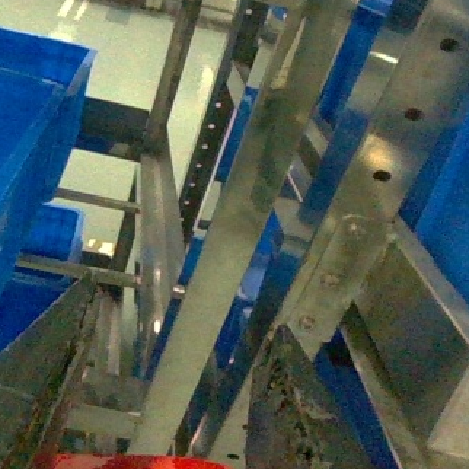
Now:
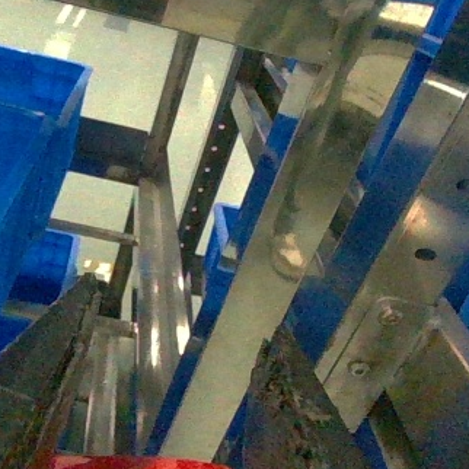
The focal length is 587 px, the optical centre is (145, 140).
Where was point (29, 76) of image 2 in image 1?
[37, 57]
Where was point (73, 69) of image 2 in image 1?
[78, 50]
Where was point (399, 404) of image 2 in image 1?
[365, 311]
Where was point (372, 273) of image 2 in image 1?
[338, 193]
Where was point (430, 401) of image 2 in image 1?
[388, 301]
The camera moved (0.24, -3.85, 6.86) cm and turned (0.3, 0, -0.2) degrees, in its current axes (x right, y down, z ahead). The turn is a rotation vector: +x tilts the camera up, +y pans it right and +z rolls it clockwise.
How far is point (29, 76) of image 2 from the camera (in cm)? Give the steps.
In image 1: (37, 57)
Lens distortion: small
Corrected for the turn = (37, 57) rotated by (-0.3, 0, 0.2) degrees = (37, 60)
Parallax in y = 60 - 76 = -16 px
Pixels from centre = 60 - 140 = -80 px
Depth = (focal length * move down - pixels from centre * move ahead) / parallax = (587 * (-3.85) - (-80) * 6.86) / (-16) = (-2259.95 - (-548.8)) / (-16) = -1711.15 / (-16) = 106.9 cm
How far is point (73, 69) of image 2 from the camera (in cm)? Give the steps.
In image 1: (78, 50)
Lens distortion: small
Corrected for the turn = (78, 50) rotated by (-0.3, 0, 0.2) degrees = (78, 53)
Parallax in y = 53 - 69 = -16 px
Pixels from centre = 53 - 140 = -87 px
Depth = (focal length * move down - pixels from centre * move ahead) / parallax = (587 * (-3.85) - (-87) * 6.86) / (-16) = (-2259.95 - (-596.82)) / (-16) = -1663.13 / (-16) = 103.9 cm
